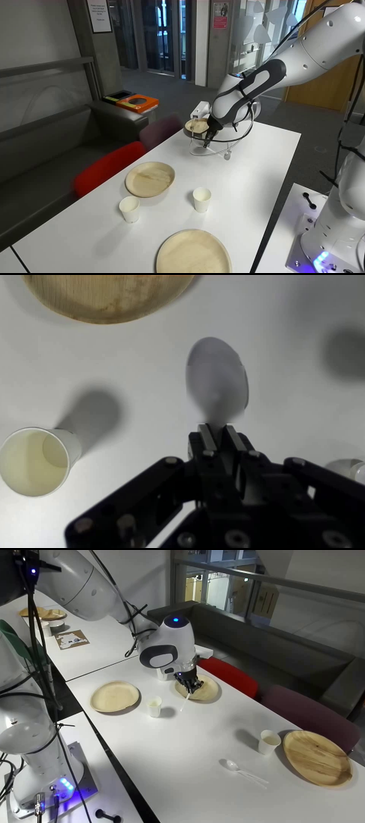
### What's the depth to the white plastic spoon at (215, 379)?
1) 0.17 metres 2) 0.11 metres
1) 0.17 metres

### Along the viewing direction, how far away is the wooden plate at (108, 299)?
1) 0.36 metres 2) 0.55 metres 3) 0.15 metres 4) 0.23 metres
1) 0.36 metres

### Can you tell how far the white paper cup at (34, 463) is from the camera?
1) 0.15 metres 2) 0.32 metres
2) 0.32 metres

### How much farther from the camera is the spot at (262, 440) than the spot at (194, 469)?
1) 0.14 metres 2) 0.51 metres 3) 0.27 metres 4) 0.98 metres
3) 0.27 metres

